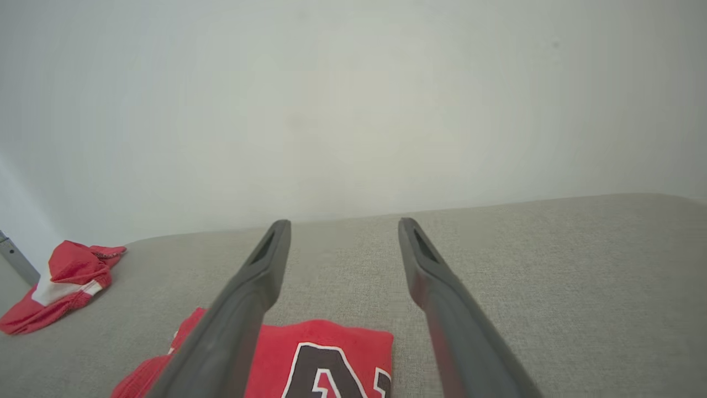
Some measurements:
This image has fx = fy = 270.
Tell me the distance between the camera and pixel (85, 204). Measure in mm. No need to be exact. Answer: 837
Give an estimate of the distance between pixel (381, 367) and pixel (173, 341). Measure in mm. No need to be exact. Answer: 224
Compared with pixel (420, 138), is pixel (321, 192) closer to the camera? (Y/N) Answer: N
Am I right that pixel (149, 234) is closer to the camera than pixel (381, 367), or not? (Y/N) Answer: N
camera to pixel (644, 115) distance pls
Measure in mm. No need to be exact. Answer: 444
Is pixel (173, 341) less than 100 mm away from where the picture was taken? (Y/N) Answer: N
